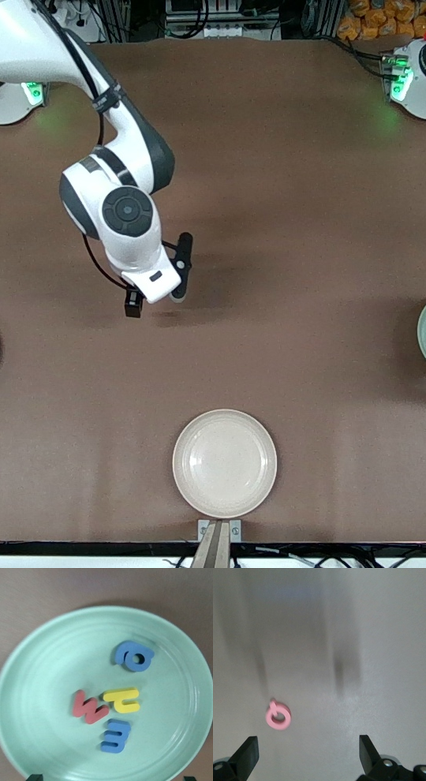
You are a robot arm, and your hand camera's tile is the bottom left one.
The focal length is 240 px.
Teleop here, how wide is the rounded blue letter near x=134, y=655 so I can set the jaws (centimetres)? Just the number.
3.4
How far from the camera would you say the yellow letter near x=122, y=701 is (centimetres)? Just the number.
23.0
